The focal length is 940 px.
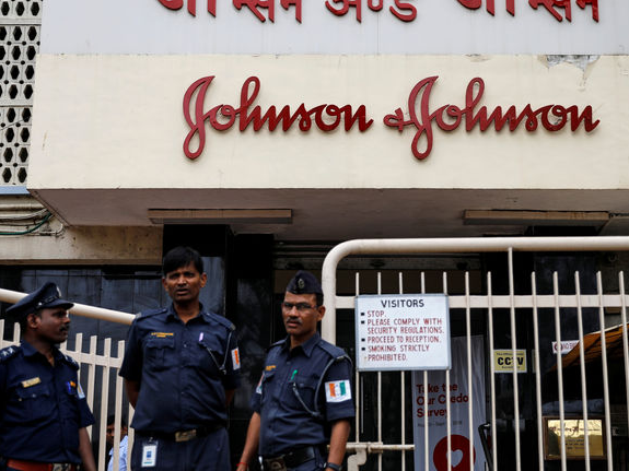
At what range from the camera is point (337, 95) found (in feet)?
29.5

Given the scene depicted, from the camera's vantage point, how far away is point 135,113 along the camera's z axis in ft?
29.5

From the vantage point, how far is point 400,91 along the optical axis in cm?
899

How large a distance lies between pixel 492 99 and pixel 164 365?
5150 millimetres

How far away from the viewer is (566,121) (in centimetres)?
887

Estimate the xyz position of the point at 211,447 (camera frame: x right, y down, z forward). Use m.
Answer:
(-0.52, 1.08, 4.85)

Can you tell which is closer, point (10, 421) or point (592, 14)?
point (10, 421)

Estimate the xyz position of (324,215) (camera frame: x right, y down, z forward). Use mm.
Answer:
(102, -202, 9693)

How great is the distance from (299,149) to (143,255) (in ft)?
7.43

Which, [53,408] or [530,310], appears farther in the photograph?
[530,310]

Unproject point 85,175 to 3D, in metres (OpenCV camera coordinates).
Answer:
(-2.12, -0.56, 8.87)

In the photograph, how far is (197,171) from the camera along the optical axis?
29.2ft

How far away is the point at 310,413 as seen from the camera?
475 centimetres

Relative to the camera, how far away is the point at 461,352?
1051cm

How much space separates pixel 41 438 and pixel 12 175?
5.76 metres

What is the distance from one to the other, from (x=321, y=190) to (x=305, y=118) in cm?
70

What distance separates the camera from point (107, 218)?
9792 mm

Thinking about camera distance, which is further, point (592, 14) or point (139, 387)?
point (592, 14)

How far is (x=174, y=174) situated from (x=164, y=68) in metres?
1.05

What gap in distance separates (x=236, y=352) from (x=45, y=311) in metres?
1.04

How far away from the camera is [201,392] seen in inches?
192
